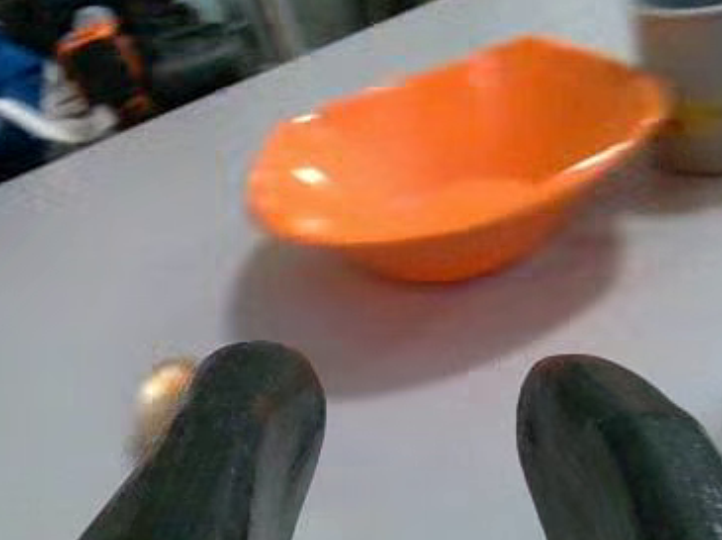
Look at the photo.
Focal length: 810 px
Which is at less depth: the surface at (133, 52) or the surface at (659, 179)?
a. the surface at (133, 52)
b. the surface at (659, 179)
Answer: b
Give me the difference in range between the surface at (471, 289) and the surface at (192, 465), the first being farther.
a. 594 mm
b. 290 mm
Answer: b
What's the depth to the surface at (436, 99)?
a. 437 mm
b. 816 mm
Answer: a
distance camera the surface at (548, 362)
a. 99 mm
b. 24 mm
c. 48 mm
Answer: a
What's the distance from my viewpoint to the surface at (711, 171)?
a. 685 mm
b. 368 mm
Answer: b
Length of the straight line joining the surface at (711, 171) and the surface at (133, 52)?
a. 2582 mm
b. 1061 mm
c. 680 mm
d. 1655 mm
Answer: c
